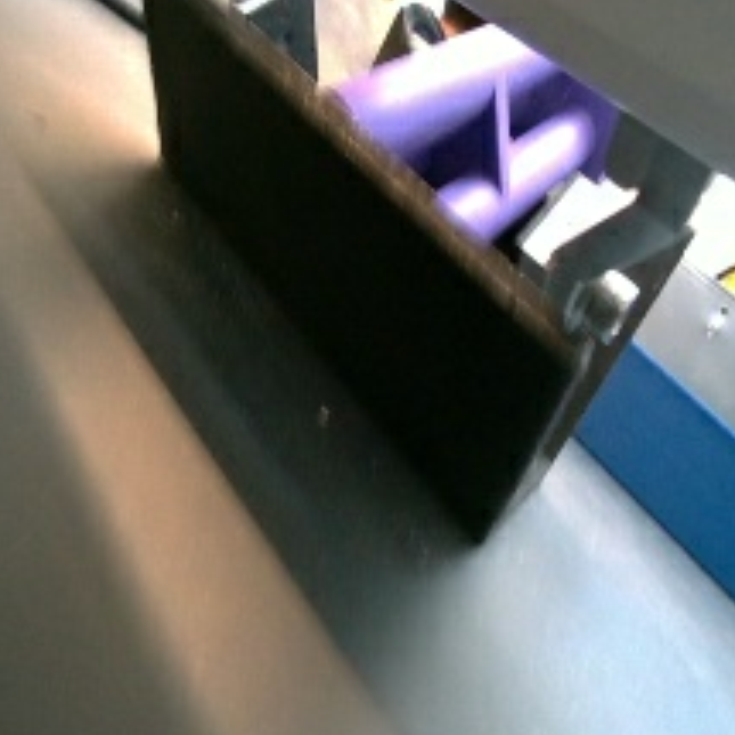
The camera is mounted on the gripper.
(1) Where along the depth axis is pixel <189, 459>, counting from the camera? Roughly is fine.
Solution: 7 centimetres.
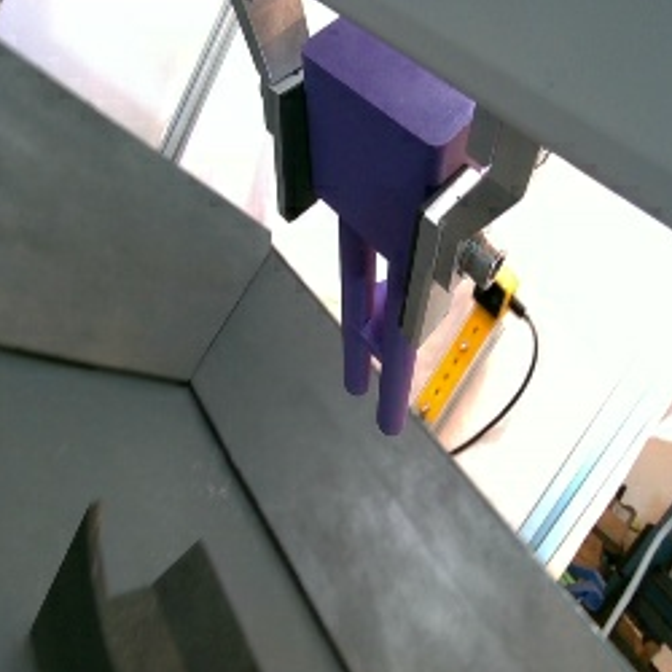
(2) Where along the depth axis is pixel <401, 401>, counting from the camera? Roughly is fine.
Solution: 19 centimetres.
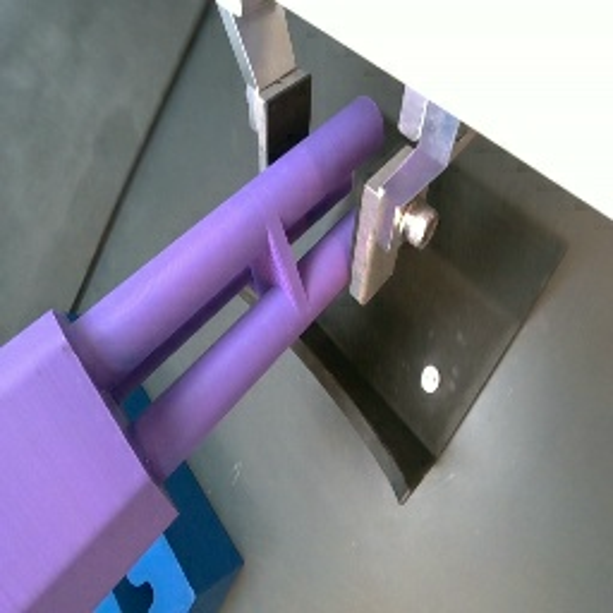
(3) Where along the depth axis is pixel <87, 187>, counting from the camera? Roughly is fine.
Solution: 36 centimetres.
